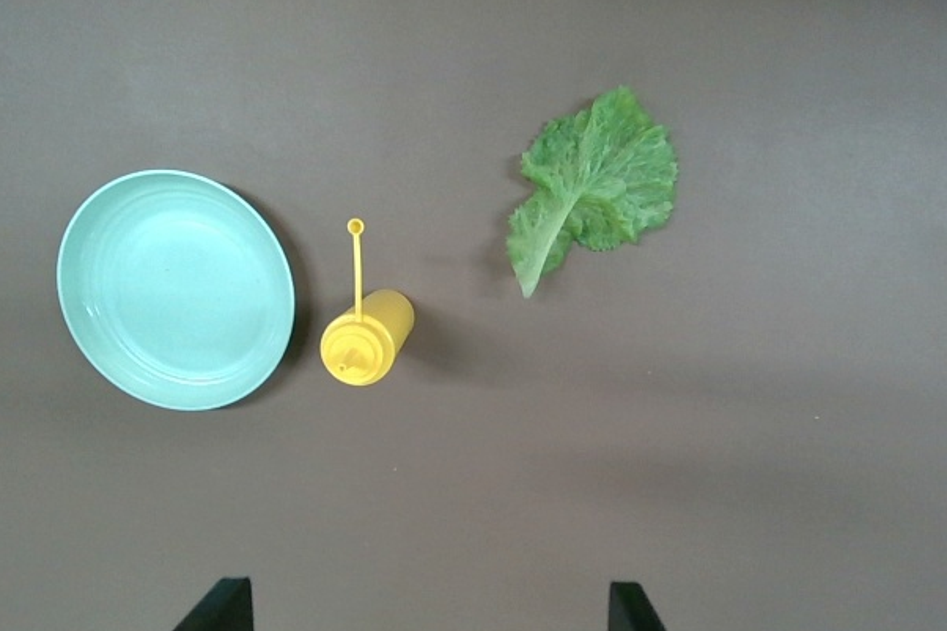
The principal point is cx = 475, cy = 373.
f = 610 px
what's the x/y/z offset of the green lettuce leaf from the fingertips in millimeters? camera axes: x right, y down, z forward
(108, -222, 309)
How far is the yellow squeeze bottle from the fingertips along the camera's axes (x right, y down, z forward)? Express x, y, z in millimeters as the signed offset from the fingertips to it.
(-59, -80, 214)
